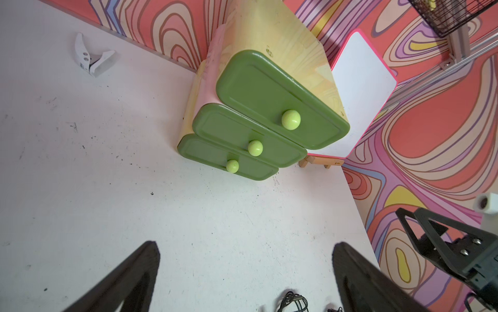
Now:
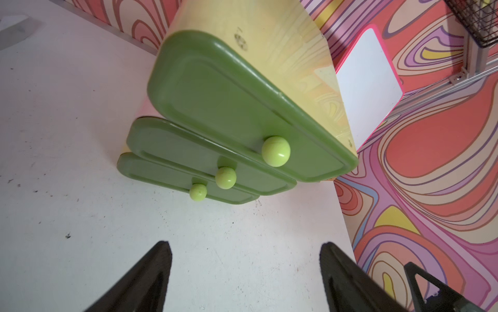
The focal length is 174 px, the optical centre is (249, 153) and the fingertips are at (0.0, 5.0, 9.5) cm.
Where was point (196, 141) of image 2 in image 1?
[237, 119]
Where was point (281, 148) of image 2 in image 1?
[294, 116]
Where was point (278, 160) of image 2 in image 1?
[292, 124]
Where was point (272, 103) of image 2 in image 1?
[289, 86]
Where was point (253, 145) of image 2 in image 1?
[275, 118]
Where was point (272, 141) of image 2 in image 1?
[288, 112]
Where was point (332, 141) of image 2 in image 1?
[329, 111]
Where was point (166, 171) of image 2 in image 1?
[210, 149]
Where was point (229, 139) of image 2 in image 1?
[259, 116]
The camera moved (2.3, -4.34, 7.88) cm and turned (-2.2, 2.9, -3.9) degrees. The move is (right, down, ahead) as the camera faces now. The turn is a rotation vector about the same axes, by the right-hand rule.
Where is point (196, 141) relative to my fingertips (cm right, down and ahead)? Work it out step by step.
Match in image 1: (237, 119)
Lens distortion: small
Corrected for the turn = (237, 119) rotated by (2.2, -2.9, 3.9) degrees = (231, 111)
Disparity in x = 231 - 196 = 35 px
Pixels from centre = 231 - 249 = -18 px
Depth = (focal length × move right - pixels from centre × move ahead) / disparity = (174 × 2.3 - (-18) × 7.88) / 35 = (400.2 - (-141.84)) / 35 = 542.04 / 35 = 15.5 cm
Right of the camera = (x - centre x) × depth / focal length = (196 - 249) × 15.5 / 174 = -4.7 cm
Down from the camera = (y - centre y) × depth / focal length = (141 - 153) × 15.5 / 174 = -1.1 cm
Offset = (right, down, depth) - fingertips = (-4.7, -1.1, 15.5) - (0.0, 5.0, 9.5) = (-4.7, -6.1, 6.0) cm
Between the fingers? no
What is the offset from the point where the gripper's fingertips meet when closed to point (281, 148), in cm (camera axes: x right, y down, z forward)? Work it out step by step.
Match in image 1: (294, 116)
Lens distortion: small, but non-square pixels can throw off triangulation
Estimated depth ≈ 14.2 cm
Right of the camera = (x - centre x) × depth / focal length = (281 - 249) × 14.2 / 174 = 2.6 cm
Down from the camera = (y - centre y) × depth / focal length = (148 - 153) × 14.2 / 174 = -0.4 cm
Offset = (right, down, depth) - fingertips = (2.6, -0.4, 14.2) - (0.0, 5.0, 9.5) = (2.6, -5.4, 4.7) cm
Between the fingers? no
